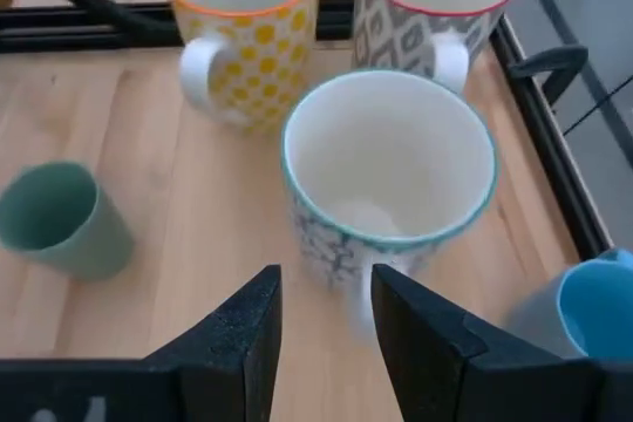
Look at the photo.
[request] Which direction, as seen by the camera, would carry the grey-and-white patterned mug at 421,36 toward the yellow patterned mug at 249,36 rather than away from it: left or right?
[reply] left
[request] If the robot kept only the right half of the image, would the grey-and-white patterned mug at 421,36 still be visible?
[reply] yes
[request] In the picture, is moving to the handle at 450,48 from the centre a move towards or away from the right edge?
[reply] towards
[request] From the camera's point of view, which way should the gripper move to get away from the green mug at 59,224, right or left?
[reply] right
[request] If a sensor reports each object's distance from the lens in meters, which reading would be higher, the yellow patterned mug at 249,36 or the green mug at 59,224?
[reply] the green mug
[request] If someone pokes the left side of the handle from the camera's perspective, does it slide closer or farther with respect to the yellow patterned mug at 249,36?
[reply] farther
